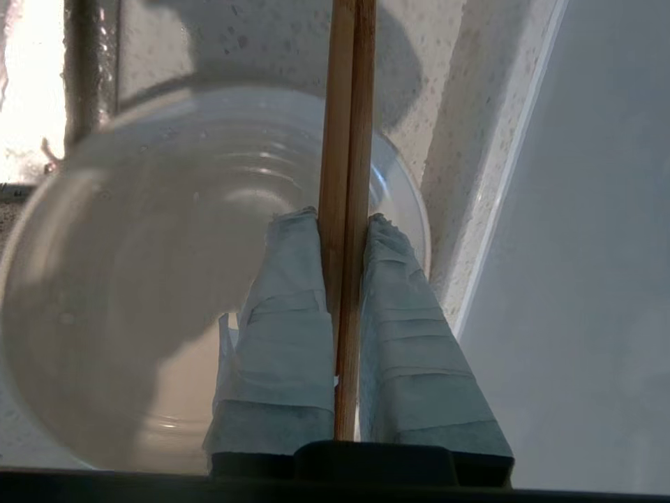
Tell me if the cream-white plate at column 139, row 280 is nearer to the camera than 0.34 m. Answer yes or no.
Yes.
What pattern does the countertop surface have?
It is pale with small darker speckles.
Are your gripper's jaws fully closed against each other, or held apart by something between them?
They are held apart by the slim wooden sticks between them.
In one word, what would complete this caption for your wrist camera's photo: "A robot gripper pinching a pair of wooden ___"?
Chopsticks
